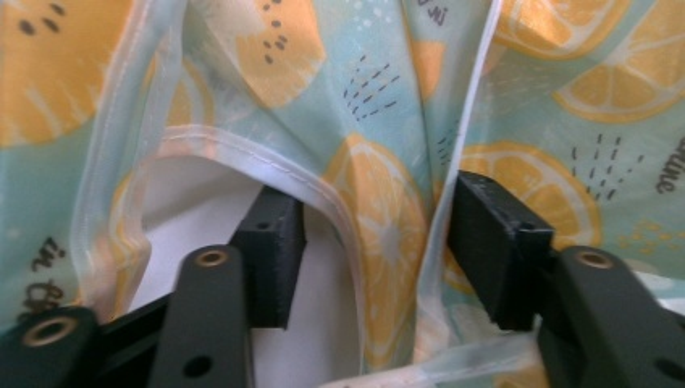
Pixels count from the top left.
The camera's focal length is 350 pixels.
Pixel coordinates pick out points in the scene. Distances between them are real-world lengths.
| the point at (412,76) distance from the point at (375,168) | 2.7 cm |
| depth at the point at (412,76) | 9.5 cm |
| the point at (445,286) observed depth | 10.1 cm |
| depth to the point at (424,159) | 9.9 cm |
